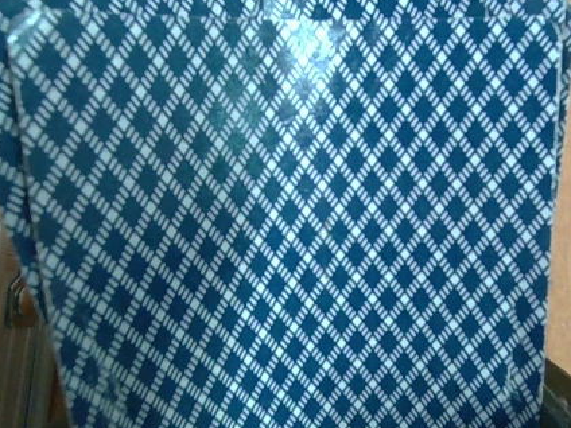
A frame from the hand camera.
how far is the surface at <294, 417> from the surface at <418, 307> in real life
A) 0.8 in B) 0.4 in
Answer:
A
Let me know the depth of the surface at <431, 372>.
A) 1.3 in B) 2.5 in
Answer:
B
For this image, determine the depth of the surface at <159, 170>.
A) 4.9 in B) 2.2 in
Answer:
B
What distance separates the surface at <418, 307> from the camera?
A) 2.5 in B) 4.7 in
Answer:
A
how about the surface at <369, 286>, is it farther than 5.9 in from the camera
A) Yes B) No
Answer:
B
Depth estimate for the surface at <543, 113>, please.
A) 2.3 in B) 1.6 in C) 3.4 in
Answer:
A
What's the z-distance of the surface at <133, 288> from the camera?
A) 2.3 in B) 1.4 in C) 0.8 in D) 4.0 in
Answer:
A
